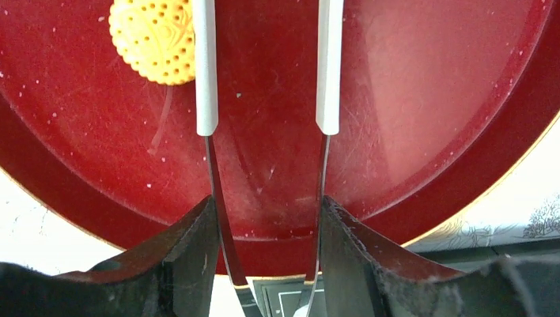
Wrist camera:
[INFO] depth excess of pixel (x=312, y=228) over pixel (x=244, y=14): 2 inches
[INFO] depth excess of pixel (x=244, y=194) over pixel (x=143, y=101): 1 inch
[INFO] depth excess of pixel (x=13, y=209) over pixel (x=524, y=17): 2 inches
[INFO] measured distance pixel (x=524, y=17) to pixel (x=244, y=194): 7 inches
